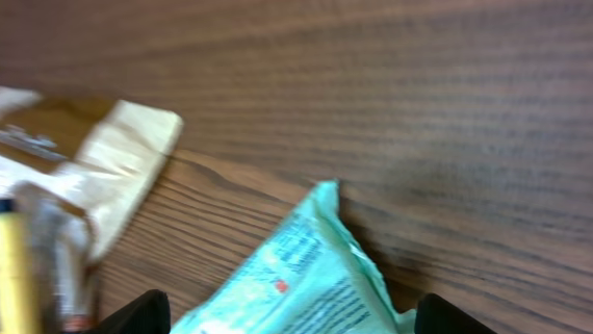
### Under 79 mm from my fingertips to the teal snack packet at 300,316?
yes

### What's the straight-line gap from fingertip to the yellow marker at 15,291?
~178 mm

